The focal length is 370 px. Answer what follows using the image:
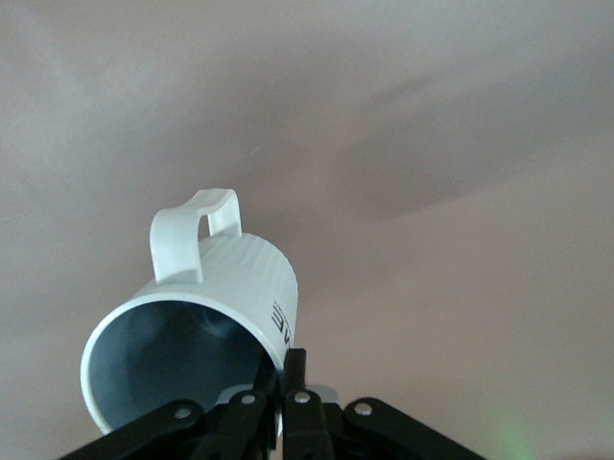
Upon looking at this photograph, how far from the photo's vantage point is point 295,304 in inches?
7.81

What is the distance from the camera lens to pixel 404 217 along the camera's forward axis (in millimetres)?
344

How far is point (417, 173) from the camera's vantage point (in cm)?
32.2

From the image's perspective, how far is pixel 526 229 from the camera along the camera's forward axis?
1.113ft

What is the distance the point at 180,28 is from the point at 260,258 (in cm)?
20.9

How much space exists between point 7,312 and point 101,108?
1.013 feet

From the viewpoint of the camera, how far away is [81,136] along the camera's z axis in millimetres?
331

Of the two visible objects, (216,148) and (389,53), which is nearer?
(389,53)

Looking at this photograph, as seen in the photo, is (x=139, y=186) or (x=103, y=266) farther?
(x=103, y=266)

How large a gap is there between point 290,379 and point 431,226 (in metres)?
0.253

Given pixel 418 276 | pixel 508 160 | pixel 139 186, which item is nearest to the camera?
pixel 508 160

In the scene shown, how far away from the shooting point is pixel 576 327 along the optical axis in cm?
39.0

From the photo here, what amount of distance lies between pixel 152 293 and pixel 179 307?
7.8 centimetres

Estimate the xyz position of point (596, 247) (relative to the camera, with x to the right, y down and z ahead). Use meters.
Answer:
(0.267, 0.015, 0.342)

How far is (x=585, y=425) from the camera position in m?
0.466

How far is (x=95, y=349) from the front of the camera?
0.464 feet

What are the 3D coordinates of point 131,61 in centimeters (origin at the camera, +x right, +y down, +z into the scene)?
(-14.3, -13.7, 29.6)

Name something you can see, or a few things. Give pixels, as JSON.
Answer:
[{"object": "cup", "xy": [206, 307]}]
